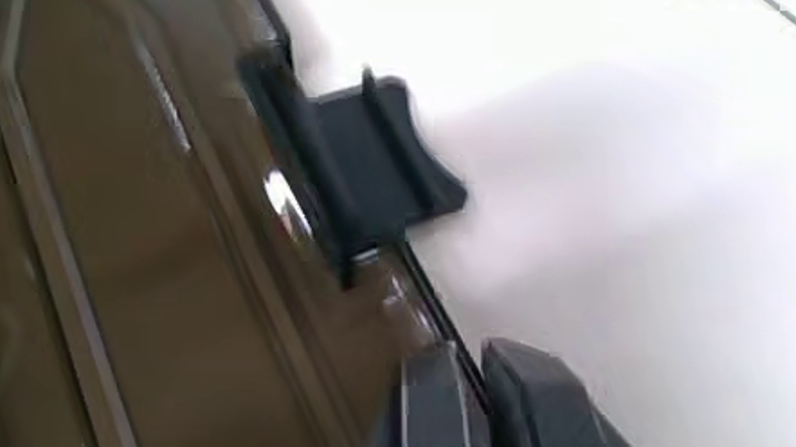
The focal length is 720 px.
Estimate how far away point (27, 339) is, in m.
0.122
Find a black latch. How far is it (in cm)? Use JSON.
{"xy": [366, 182], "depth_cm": 11.2}
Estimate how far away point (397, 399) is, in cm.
7.8
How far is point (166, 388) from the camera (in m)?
0.118
